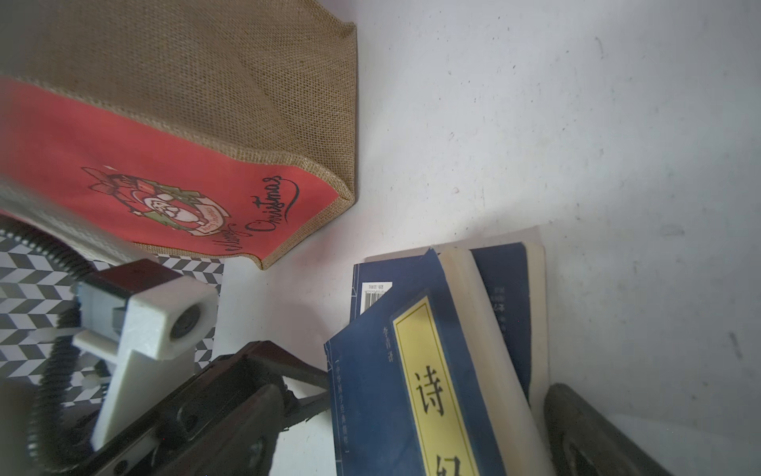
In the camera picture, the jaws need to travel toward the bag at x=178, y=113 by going up.
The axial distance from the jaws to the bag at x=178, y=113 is 10 cm.
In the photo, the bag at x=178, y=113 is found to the left of the gripper.
